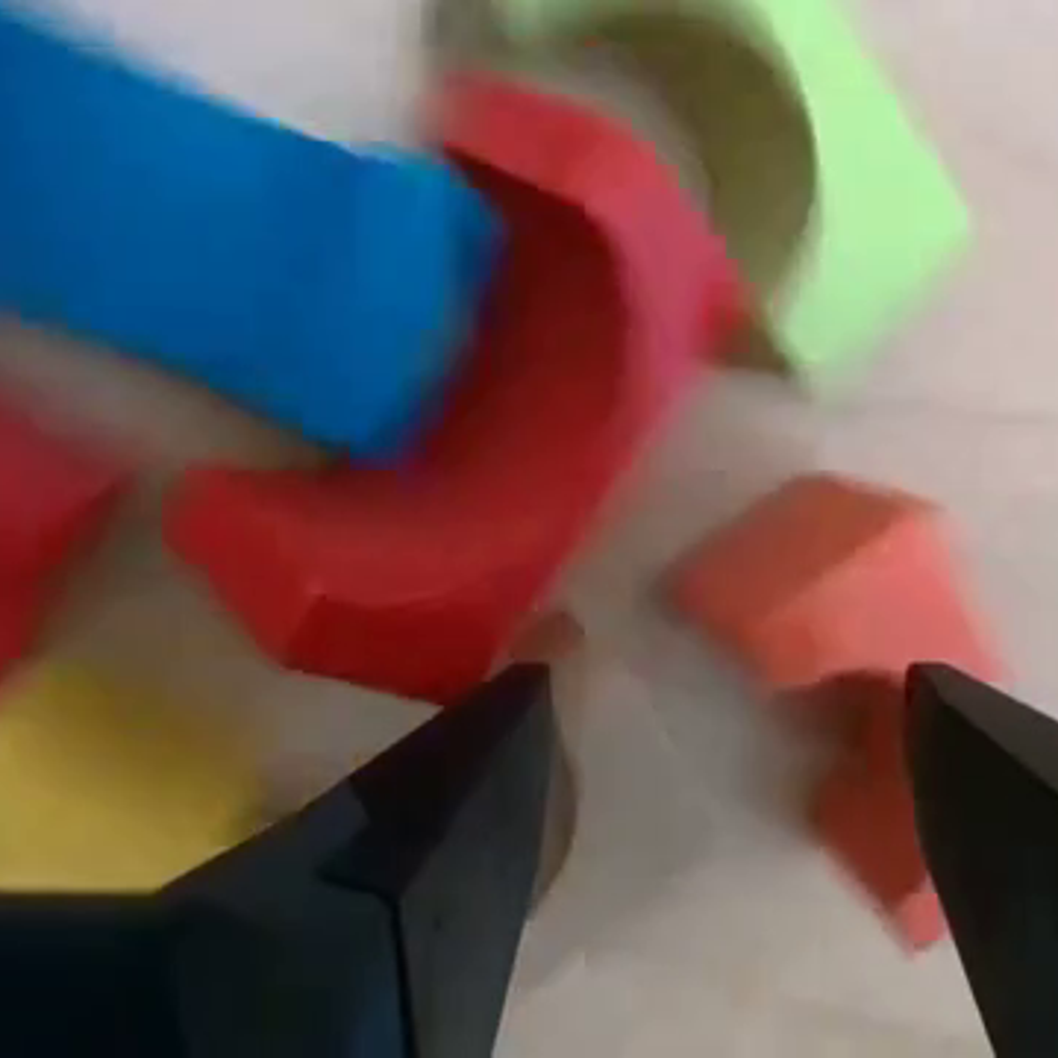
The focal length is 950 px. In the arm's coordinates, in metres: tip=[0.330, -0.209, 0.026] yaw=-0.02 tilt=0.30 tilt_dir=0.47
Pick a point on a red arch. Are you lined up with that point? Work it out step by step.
Red arch: at (489, 442)
Going straight down, the gripper lands at: (650, 611)
Offset right in the picture ≈ -0.027 m
Offset up in the picture ≈ 0.029 m
Picture right, in the arm's axes = (cos(yaw), sin(yaw)) = (cos(-0.02), sin(-0.02)) = (1.000, -0.020)
Picture up, in the arm's axes = (-sin(yaw), cos(yaw)) = (0.020, 1.000)
Move = offset right × picture right + offset up × picture up = -0.027 × (1.000, -0.020) + 0.029 × (0.020, 1.000) = (-0.026, 0.030) m
Goal = tip + move = (0.330, -0.209) + (-0.026, 0.030) = (0.304, -0.179) m
Distance to move = √((-0.026)² + 0.030²) = 0.040 m
Lined up (within 0.02 m)? 0.040 ≥ 0.02, so no
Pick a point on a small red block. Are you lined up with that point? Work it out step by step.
Small red block: at (853, 601)
Going straight down, the gripper lands at: (650, 611)
Offset right in the picture ≈ 0.018 m
Offset up in the picture ≈ 0.008 m
Picture right, in the arm's axes = (cos(yaw), sin(yaw)) = (cos(-0.02), sin(-0.02)) = (1.000, -0.020)
Picture up, in the arm's axes = (-sin(yaw), cos(yaw)) = (0.020, 1.000)
Move = offset right × picture right + offset up × picture up = 0.018 × (1.000, -0.020) + 0.008 × (0.020, 1.000) = (0.018, 0.008) m
Goal = tip + move = (0.330, -0.209) + (0.018, 0.008) = (0.348, -0.201) m
Distance to move = √(0.018² + 0.008²) = 0.01970 m
Lined up (within 0.02 m)? 0.01970 < 0.02, so yes
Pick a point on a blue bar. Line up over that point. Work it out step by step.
Blue bar: at (77, 189)
Going straight down, the gripper lands at: (650, 611)
Offset right in the picture ≈ -0.063 m
Offset up in the picture ≈ 0.054 m
Picture right, in the arm's axes = (cos(yaw), sin(yaw)) = (cos(-0.02), sin(-0.02)) = (1.000, -0.020)
Picture up, in the arm's axes = (-sin(yaw), cos(yaw)) = (0.020, 1.000)
Move = offset right × picture right + offset up × picture up = -0.063 × (1.000, -0.020) + 0.054 × (0.020, 1.000) = (-0.062, 0.055) m
Goal = tip + move = (0.330, -0.209) + (-0.062, 0.055) = (0.268, -0.154) m
Distance to move = √((-0.062)² + 0.055²) = 0.083 m
Lined up to begin with (within 0.02 m)? 0.083 ≥ 0.02, so no
